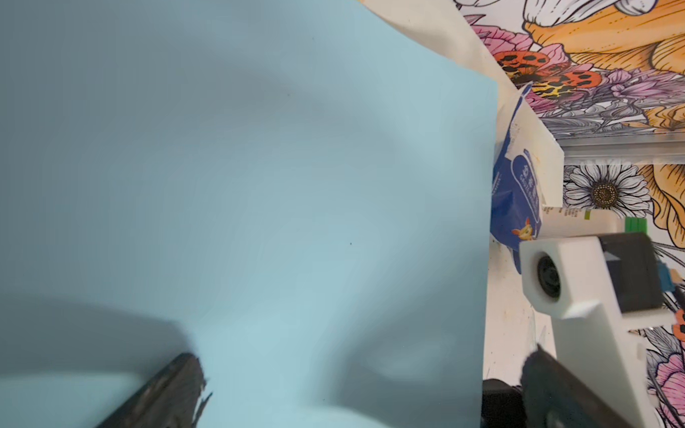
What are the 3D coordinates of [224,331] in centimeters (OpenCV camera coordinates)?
(-3.6, 3.3, 11.1)

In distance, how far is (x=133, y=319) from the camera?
0.307 ft

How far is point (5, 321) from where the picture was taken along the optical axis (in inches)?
3.00

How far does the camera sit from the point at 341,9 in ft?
0.453

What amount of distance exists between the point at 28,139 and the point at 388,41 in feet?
0.467

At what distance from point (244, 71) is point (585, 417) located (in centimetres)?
12.3

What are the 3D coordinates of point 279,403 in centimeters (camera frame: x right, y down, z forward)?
(-2.2, 6.3, 12.9)

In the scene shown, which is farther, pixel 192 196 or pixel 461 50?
pixel 461 50

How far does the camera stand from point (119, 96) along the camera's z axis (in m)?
0.086

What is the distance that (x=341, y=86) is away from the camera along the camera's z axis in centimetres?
13.9

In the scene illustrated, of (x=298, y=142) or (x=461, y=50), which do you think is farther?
(x=461, y=50)

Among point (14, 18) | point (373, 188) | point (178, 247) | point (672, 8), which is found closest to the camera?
point (14, 18)

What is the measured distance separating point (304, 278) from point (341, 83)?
76 millimetres

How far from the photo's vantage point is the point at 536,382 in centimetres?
9.0

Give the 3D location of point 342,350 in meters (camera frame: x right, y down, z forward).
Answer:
(0.001, 0.054, 0.149)

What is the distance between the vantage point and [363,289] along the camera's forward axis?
155 mm

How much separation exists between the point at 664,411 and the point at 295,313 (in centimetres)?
68.3

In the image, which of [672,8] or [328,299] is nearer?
[328,299]

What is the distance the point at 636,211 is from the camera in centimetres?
53.2

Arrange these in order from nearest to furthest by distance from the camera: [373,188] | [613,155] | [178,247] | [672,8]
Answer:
[178,247]
[373,188]
[672,8]
[613,155]

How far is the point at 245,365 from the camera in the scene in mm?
118

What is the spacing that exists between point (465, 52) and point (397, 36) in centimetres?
9.1

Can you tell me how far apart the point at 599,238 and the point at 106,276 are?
17.7 centimetres
